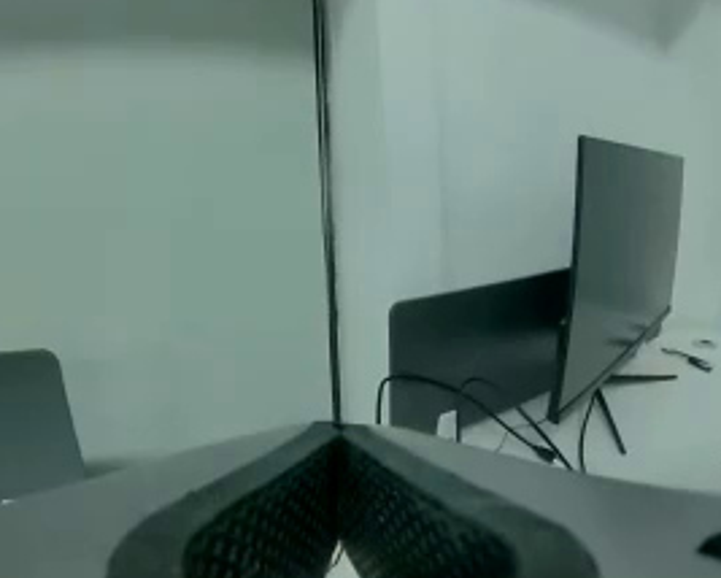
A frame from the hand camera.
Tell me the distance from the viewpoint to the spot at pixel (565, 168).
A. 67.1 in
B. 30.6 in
B
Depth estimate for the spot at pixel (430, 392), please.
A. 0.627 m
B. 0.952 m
A
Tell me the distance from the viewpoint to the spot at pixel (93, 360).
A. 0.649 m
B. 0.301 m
A
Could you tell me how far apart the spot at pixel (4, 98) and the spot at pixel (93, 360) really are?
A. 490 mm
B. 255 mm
A
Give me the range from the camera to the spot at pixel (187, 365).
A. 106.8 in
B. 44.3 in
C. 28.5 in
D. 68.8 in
C
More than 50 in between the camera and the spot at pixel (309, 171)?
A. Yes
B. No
B
